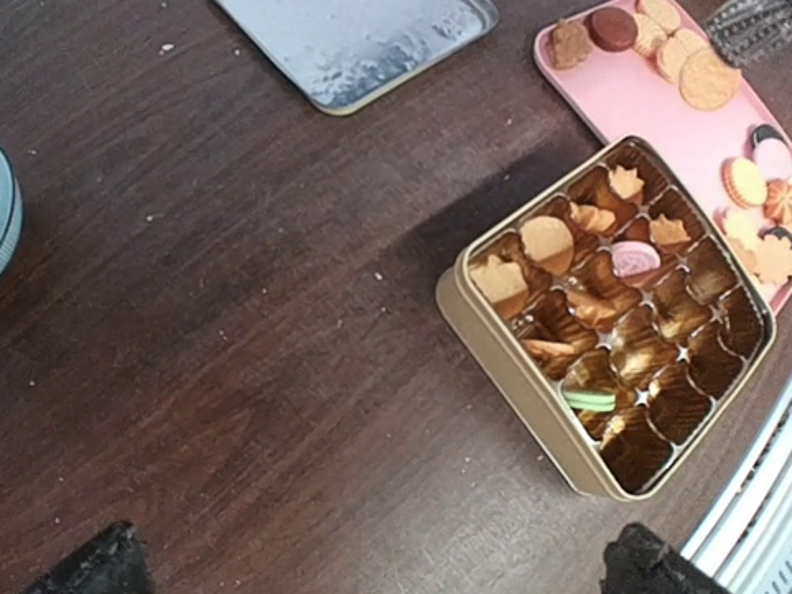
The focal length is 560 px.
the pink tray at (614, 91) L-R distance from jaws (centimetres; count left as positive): -20.0
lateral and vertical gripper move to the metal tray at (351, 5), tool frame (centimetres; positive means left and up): [2.1, 11.6]
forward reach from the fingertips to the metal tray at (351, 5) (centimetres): 39.7
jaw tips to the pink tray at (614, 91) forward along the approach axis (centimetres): 38.7
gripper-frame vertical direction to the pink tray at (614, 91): up
